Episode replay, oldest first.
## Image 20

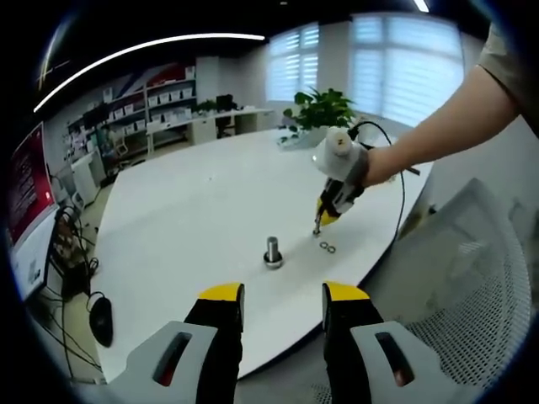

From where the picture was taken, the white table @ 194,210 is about 0.477 m away.
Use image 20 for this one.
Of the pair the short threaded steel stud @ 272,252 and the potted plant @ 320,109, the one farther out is the potted plant.
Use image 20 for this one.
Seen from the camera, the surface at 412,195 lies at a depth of 0.582 m.
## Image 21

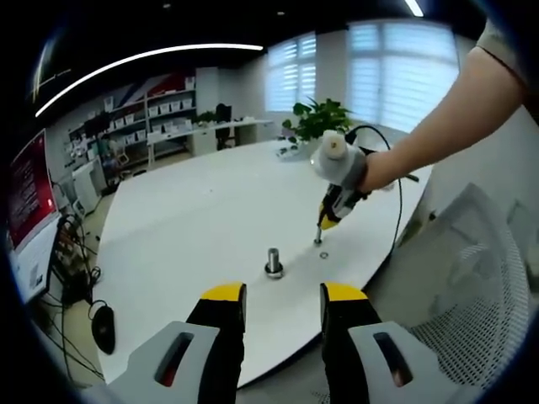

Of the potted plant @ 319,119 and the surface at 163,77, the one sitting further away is the surface at 163,77.
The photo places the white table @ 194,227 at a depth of 0.461 m.
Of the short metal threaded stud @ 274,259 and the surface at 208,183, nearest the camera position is the short metal threaded stud @ 274,259.
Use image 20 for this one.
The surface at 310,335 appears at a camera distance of 0.231 m.
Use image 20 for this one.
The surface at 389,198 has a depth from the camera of 0.552 m.
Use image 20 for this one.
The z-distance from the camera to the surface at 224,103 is 3.200 m.
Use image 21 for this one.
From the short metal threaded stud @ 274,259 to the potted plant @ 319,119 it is 0.839 m.
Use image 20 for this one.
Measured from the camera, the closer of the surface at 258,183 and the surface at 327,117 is the surface at 258,183.
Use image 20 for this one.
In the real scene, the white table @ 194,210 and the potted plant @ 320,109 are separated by 0.800 m, point to point.
